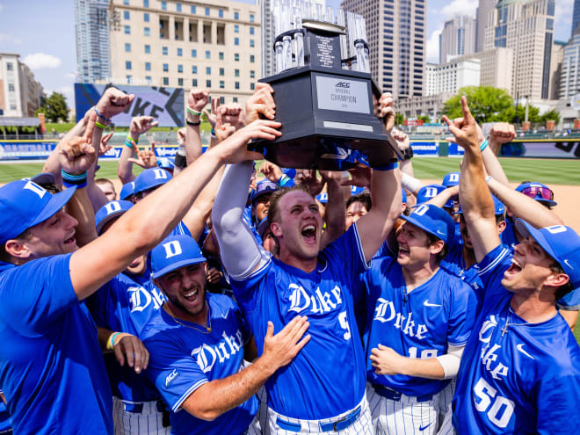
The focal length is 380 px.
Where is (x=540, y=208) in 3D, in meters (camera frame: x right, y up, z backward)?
(1.74, 0.06, -2.65)

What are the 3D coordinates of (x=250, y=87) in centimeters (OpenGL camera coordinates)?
(-787, 2619, -7688)

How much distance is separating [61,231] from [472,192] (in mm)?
2493

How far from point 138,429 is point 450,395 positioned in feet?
7.27

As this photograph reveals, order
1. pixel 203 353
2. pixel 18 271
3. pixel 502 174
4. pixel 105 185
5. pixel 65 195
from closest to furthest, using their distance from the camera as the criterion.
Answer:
pixel 18 271 → pixel 65 195 → pixel 203 353 → pixel 502 174 → pixel 105 185

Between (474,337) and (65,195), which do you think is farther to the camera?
(474,337)

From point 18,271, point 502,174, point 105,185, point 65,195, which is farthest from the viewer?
point 105,185

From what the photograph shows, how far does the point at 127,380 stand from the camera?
252cm

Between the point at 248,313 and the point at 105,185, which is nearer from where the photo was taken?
the point at 248,313

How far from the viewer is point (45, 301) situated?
1556mm

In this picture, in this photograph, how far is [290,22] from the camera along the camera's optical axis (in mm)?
2320

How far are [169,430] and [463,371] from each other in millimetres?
1906

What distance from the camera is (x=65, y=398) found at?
1.84 meters

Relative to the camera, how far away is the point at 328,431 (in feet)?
7.17

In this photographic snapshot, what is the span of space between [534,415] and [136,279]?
267 centimetres

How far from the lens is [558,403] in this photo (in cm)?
184

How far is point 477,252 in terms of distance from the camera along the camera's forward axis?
2703mm

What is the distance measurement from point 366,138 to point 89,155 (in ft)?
5.76

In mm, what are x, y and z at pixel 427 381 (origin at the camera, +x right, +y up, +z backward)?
(951, -1136, -2639)

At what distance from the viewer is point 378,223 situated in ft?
8.87

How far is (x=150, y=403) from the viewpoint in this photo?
2484 millimetres

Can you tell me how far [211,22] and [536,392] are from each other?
84.2m
